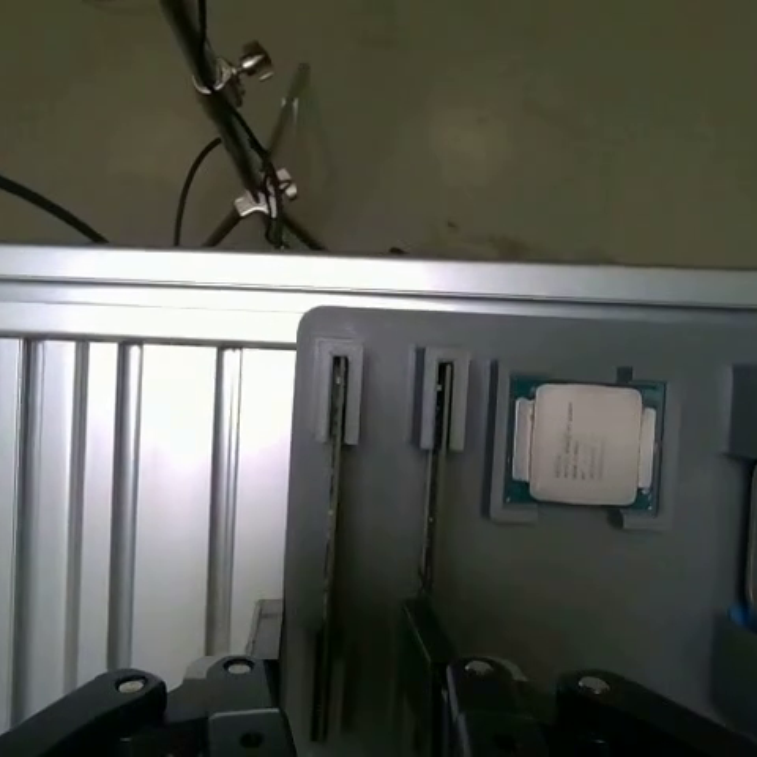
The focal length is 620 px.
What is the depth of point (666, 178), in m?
1.074
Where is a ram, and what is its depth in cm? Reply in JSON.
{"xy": [333, 521], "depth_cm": 22.5}
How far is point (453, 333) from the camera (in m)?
0.231
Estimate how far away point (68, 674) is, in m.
0.250
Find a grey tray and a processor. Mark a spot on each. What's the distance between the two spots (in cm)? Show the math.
Grey tray: pixel (549, 601), depth ≈ 23.2 cm
Processor: pixel (581, 447), depth ≈ 21.8 cm
Gap in the image plane ≈ 6.0 cm
Depth gap = 23.2 - 21.8 = 1.4 cm
Total distance = sqrt(gap in the image plane^2 + depth gap^2) = sqrt(6.0^2 + 1.4^2) = 6.2 cm
